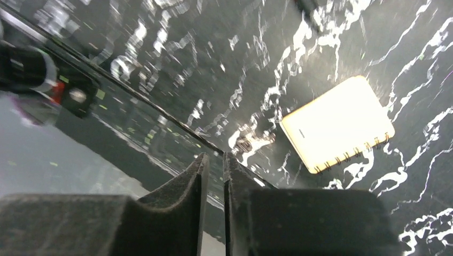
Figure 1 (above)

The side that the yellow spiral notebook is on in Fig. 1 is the right.
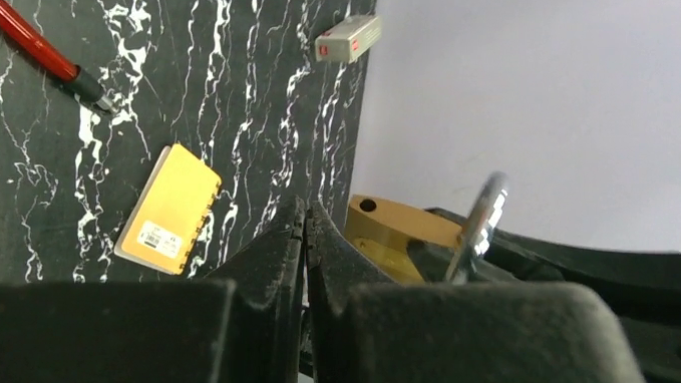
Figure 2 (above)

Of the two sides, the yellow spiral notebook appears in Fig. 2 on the left.
